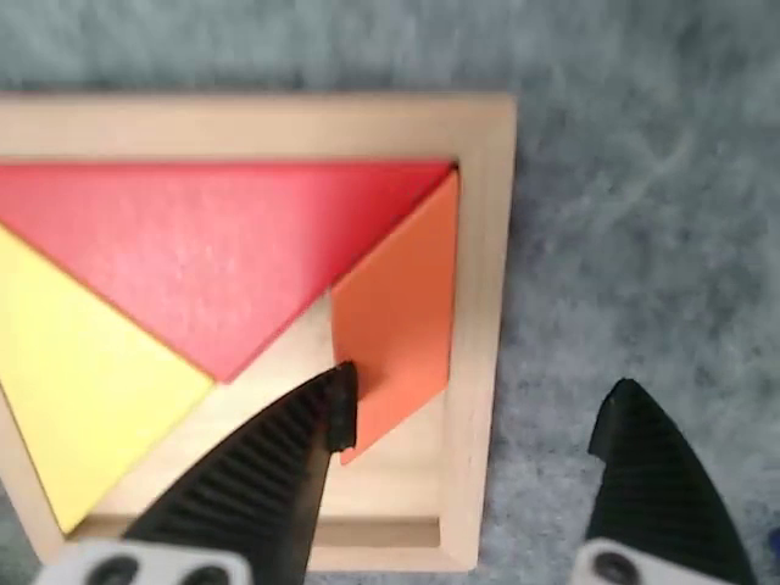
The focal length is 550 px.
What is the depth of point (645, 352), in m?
0.126
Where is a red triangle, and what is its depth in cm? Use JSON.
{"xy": [221, 244], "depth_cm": 11.2}
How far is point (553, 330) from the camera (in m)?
0.124
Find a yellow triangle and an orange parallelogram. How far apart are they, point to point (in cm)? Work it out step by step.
Yellow triangle: at (85, 379), depth: about 12.9 cm
Orange parallelogram: at (402, 294), depth: about 11.4 cm
Gap across the image: about 7.7 cm
Depth gap = 12.9 - 11.4 = 1.5 cm
Total distance = sqrt(gap across the image^2 + depth gap^2) = sqrt(7.7^2 + 1.5^2) = 7.8 cm
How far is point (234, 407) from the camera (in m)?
0.136
